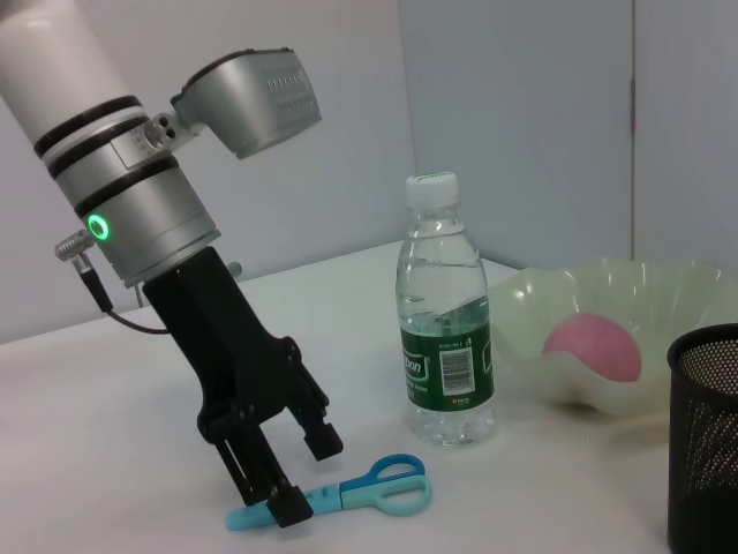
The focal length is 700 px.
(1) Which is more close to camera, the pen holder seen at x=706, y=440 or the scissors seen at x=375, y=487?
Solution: pen holder
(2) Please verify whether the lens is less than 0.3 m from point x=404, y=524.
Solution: nope
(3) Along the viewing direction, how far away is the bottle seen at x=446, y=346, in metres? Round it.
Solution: 0.44
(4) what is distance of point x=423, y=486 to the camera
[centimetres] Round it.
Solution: 42
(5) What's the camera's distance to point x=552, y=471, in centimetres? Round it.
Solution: 43
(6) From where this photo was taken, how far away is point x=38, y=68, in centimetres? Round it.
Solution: 32
